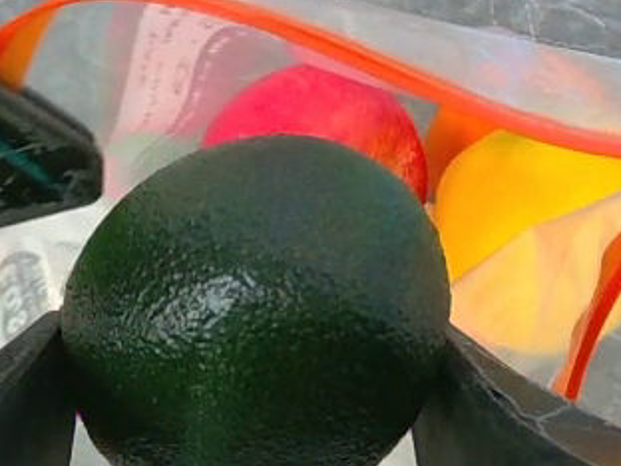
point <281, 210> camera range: 109 mm
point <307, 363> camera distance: 105 mm
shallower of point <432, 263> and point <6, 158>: point <432, 263>
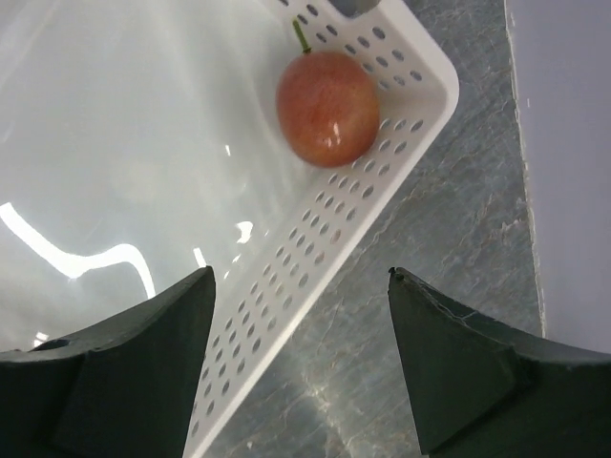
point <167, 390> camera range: 98 mm
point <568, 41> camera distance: 274 mm
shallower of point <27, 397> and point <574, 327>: point <27, 397>
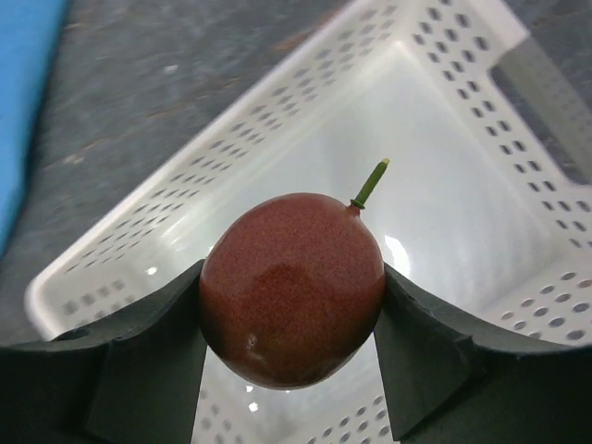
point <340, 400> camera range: 269 mm
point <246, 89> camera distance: 265 mm
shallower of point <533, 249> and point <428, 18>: point <428, 18>
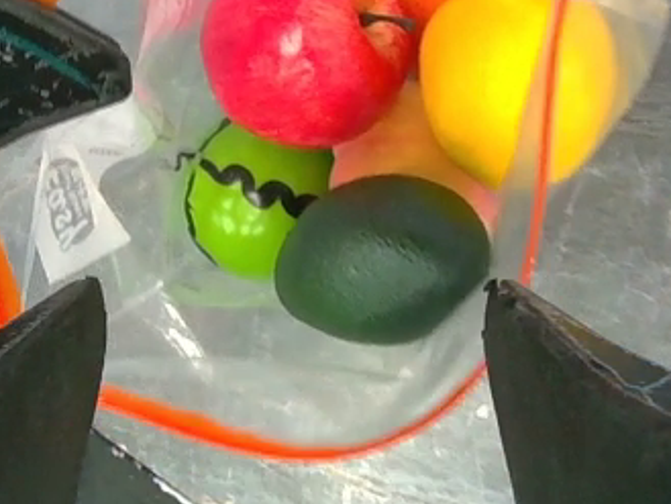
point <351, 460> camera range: 403 mm
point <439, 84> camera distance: 270 mm
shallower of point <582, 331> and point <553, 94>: point <582, 331>
